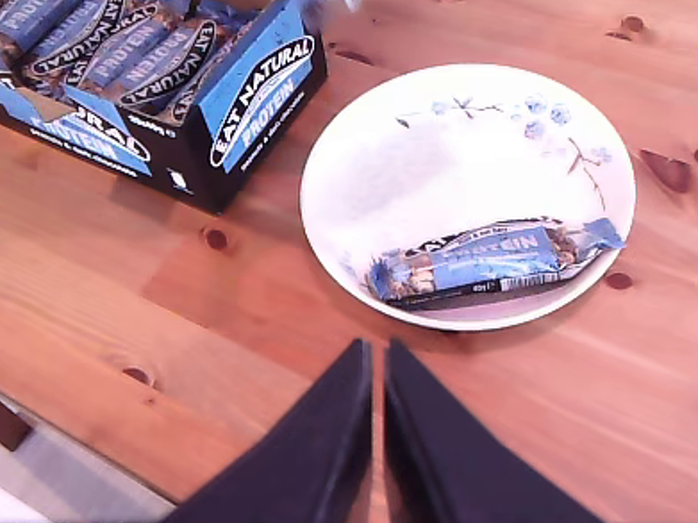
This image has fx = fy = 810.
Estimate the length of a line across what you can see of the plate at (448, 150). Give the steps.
Real span ~ 19.2 cm
Edge pixels: (302, 197), (634, 197)
Span in the image = 634 - 302 = 332 px
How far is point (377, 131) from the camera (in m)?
0.529
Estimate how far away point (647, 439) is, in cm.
40.8
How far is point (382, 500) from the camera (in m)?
0.406
